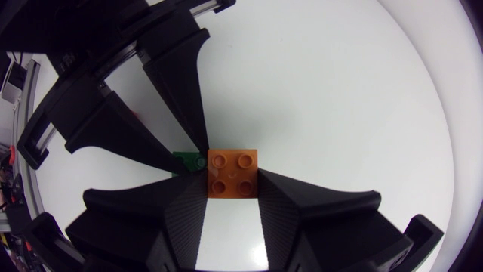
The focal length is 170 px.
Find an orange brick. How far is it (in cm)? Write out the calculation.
Pixel: (232, 173)
Edge pixels: (232, 149), (232, 198)
Size in the image = 198 - 149 = 49 px
Physical size ≈ 3.1 cm
Distance = focal length · physical size / size in the image = 170 · 3.1 / 49 = 10.8 cm
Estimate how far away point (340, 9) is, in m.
0.210
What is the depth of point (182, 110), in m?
0.086
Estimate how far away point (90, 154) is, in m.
0.144
